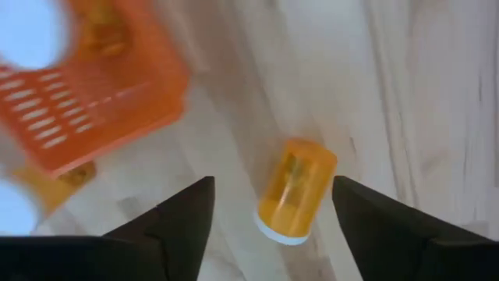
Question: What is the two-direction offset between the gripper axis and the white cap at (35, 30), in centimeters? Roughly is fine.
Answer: 11 cm to the left and 6 cm up.

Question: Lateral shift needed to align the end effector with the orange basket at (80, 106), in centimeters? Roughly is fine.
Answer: 14 cm to the left.

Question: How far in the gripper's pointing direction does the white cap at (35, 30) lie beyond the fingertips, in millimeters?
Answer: Around 30 mm.

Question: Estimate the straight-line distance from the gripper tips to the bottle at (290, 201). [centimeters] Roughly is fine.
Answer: Around 6 cm.

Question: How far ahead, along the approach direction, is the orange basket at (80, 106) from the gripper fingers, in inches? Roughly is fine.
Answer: Around 4 in.

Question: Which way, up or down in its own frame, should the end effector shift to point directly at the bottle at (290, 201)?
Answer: Down.

